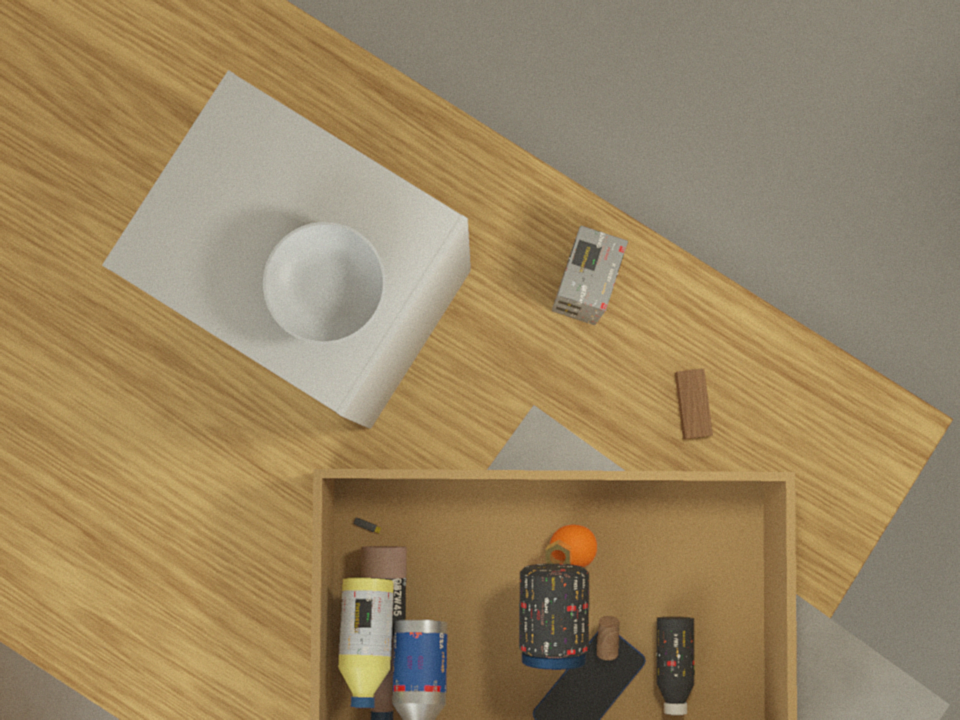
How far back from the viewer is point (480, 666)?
85.59 inches

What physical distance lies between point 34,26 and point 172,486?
663 millimetres

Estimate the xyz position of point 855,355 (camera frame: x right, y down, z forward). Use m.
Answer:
(0.694, -0.008, 3.006)

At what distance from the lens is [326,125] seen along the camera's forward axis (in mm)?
2233

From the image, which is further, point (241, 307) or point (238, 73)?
point (238, 73)

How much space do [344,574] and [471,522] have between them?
0.18m

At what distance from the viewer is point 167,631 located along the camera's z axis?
7.163ft

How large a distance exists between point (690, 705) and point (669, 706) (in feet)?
0.16

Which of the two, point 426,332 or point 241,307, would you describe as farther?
point 426,332

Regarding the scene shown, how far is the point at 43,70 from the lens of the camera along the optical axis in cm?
224.0

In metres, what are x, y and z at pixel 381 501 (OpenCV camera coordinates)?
(-0.133, 0.191, 2.190)

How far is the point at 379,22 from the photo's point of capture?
10.020 ft

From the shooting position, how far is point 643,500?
2.19 metres

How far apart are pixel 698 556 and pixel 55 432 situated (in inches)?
34.81

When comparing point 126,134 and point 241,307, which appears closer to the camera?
point 241,307

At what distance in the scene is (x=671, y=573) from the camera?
2.18 meters

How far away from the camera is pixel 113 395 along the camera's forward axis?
2207mm

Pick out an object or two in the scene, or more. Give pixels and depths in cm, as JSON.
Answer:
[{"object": "bowl", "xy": [324, 283], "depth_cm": 176.6}, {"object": "nut", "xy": [561, 547], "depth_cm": 210.6}]
